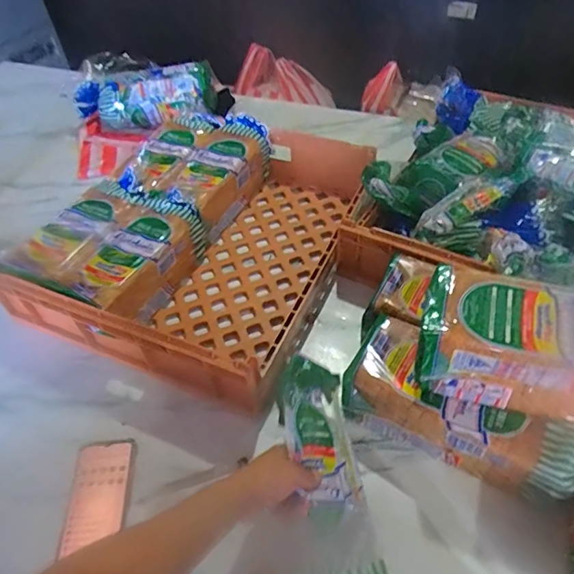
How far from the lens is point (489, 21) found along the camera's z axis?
1.73m

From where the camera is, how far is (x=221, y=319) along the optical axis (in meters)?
0.78

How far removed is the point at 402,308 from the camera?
2.118 ft

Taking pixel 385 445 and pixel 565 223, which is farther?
pixel 565 223

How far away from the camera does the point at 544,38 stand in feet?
5.32

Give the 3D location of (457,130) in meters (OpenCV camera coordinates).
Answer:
(0.362, -0.333, 0.985)

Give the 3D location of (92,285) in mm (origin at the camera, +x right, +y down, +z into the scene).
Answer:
(-284, -2, 678)

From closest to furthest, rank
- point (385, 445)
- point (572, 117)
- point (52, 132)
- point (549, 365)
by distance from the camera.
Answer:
1. point (549, 365)
2. point (385, 445)
3. point (572, 117)
4. point (52, 132)

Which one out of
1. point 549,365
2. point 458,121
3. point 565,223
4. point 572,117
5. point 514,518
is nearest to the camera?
point 549,365

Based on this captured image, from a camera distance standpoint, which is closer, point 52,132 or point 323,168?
point 323,168

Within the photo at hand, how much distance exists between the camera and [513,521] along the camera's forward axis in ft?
1.83

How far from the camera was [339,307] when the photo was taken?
0.79m

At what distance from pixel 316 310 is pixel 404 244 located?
0.18m

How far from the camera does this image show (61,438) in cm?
66.3

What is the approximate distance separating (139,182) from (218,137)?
0.21 m

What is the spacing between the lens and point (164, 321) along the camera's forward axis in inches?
30.86

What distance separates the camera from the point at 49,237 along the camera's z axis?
79.3 cm

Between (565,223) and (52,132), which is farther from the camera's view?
(52,132)

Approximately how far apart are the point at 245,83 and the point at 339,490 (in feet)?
6.48

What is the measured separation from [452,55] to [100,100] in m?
1.41

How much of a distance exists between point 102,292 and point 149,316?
0.360 feet

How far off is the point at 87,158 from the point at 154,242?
587 millimetres

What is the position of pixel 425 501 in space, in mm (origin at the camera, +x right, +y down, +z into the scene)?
(173, 269, 580)
